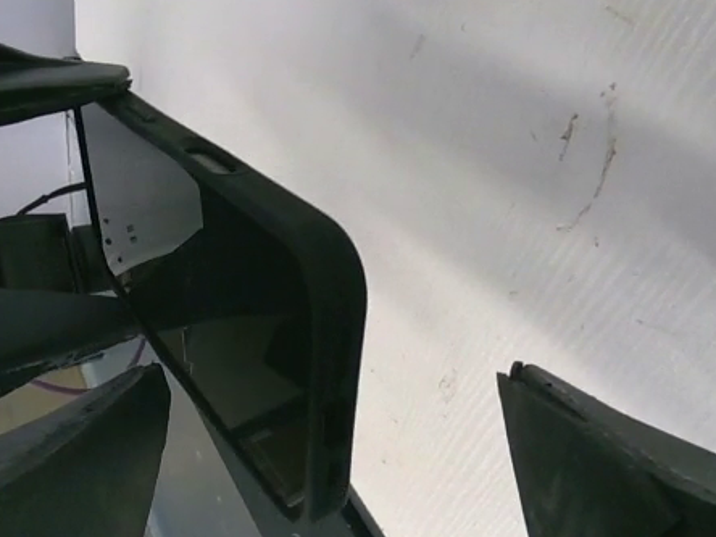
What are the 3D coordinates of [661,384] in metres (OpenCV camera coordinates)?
(0.090, 0.034, 0.186)

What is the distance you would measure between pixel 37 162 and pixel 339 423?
2.598 feet

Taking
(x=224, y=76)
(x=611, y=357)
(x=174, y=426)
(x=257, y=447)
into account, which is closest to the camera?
(x=257, y=447)

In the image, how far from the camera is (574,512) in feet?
0.34

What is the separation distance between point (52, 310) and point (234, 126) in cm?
20.7

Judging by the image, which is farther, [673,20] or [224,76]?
[224,76]

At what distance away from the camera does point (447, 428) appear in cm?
27.0

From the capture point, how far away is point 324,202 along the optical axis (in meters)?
0.32

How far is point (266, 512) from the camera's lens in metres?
0.46

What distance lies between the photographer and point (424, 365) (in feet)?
0.91

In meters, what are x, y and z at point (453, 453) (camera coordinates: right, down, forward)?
(0.041, 0.080, 0.269)

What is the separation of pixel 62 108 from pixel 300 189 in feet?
0.56

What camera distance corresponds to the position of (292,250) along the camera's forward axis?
0.381 ft

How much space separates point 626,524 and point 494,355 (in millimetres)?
155

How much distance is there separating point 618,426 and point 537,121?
0.13 m

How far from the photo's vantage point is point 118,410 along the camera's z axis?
0.11 metres

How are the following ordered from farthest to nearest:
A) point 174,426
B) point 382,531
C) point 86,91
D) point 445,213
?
point 174,426, point 382,531, point 445,213, point 86,91

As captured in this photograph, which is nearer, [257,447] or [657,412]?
[257,447]

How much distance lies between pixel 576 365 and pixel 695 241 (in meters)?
0.06

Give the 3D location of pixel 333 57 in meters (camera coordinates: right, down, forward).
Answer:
(-0.012, -0.098, 0.296)

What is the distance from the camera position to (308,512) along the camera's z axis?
0.458 feet

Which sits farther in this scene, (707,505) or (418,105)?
(418,105)

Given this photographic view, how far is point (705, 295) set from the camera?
0.17 m
